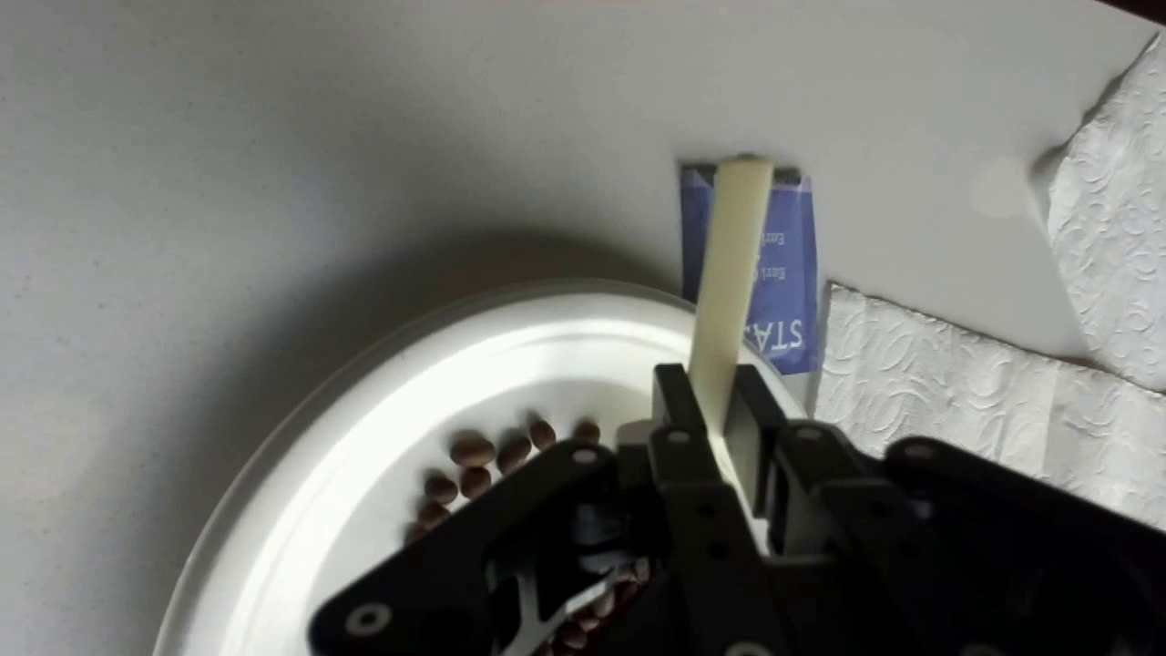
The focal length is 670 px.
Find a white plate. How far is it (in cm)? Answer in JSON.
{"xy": [548, 352], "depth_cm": 20.5}
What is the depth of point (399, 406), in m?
0.18
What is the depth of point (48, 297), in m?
0.15
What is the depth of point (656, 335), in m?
0.21
